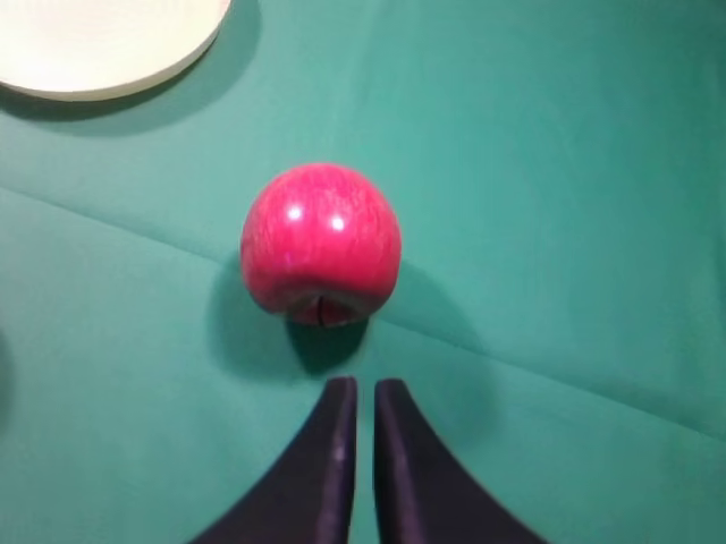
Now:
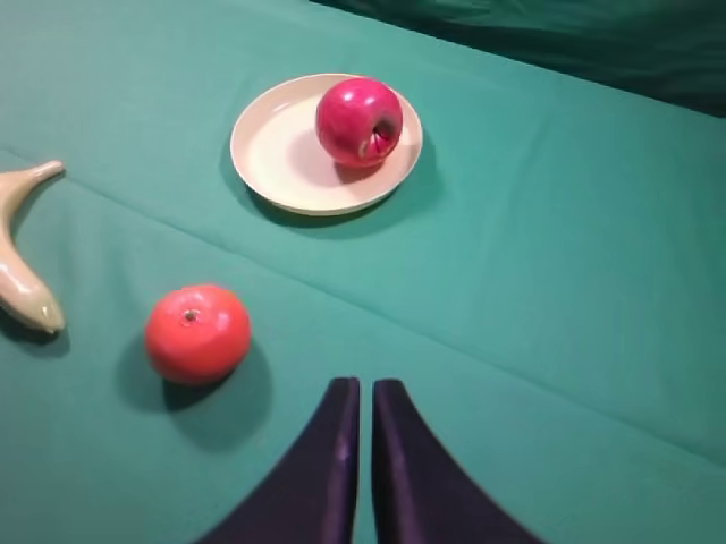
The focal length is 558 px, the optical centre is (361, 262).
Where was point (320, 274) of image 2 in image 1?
[88, 192]
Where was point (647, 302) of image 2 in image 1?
[551, 191]
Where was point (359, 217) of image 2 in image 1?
[149, 98]
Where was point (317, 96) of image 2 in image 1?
out of view
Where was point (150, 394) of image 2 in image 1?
out of view
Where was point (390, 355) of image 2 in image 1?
[202, 305]
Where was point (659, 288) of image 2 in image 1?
[566, 170]
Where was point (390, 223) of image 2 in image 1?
[197, 106]
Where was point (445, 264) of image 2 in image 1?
[280, 162]
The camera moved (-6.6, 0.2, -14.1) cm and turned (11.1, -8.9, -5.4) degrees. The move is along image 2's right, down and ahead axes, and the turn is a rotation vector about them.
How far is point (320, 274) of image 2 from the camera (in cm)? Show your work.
Match in image 1: (88, 192)
Lens distortion: small
Corrected for the turn = (88, 192) rotated by (-11.1, 8.9, 5.4) degrees = (193, 282)
Parallax in x = 193 - 320 = -127 px
Pixels from centre = 193 - 361 = -168 px
Depth = (focal length × move right - pixels from centre × move ahead) / parallax = (558 × (-6.6) - (-168) × (-14.1)) / (-127) = (-3682.8 - 2368.8) / (-127) = -6051.6 / (-127) = 47.7 cm
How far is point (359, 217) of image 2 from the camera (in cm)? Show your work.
Match in image 1: (149, 98)
Lens distortion: small
Corrected for the turn = (149, 98) rotated by (-11.1, 8.9, 5.4) degrees = (259, 201)
Parallax in x = 259 - 359 = -100 px
Pixels from centre = 259 - 361 = -102 px
Depth = (focal length × move right - pixels from centre × move ahead) / parallax = (558 × (-6.6) - (-102) × (-14.1)) / (-100) = (-3682.8 - 1438.2) / (-100) = -5121 / (-100) = 51.2 cm
